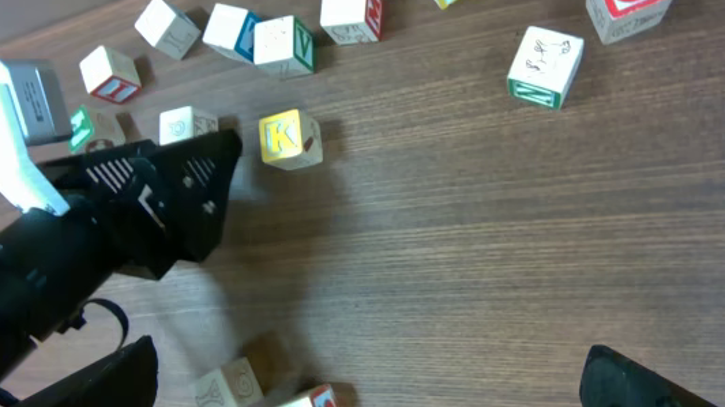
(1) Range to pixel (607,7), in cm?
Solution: around 22.2 centimetres
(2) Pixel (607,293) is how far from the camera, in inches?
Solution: around 9.2 inches
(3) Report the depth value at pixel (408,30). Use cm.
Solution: around 29.1 centimetres
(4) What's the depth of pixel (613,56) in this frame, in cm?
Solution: around 24.5 centimetres
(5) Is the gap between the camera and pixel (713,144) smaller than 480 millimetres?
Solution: yes
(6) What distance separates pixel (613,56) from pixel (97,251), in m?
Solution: around 0.301 metres
